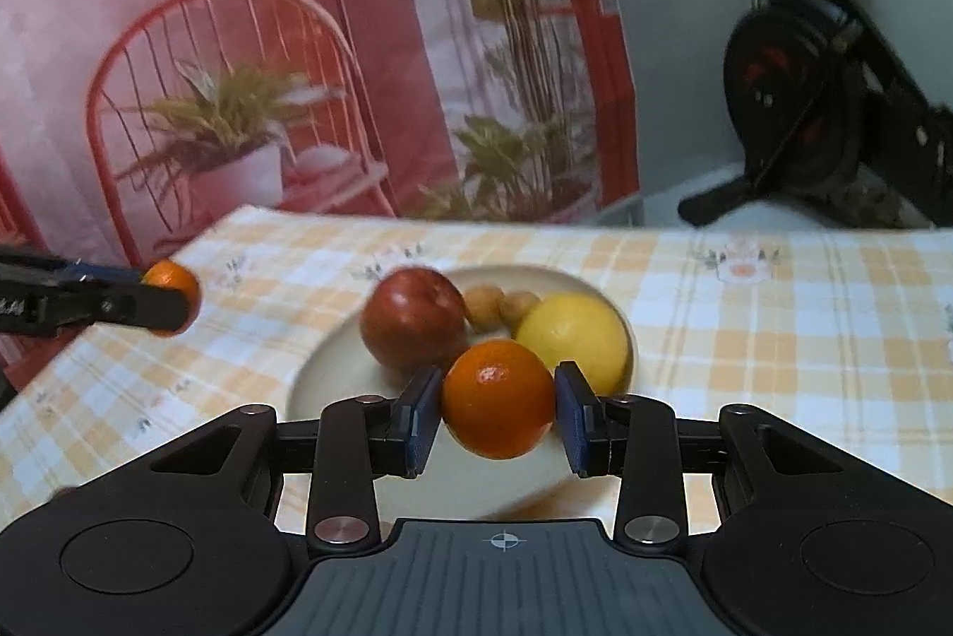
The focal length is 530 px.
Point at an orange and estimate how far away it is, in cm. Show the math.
Location: (498, 398)
Edge pixels: (452, 365), (545, 435)
Size in pixels = √((545 − 452)² + (435 − 365)²) = 116 px
Real size ≈ 3.1 cm
Depth = focal length × real size ÷ size in pixels = 530 × 3.1 ÷ 116 = 14.2 cm
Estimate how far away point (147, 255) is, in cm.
65.5
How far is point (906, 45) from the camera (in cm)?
92.4
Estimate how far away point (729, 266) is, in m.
0.345
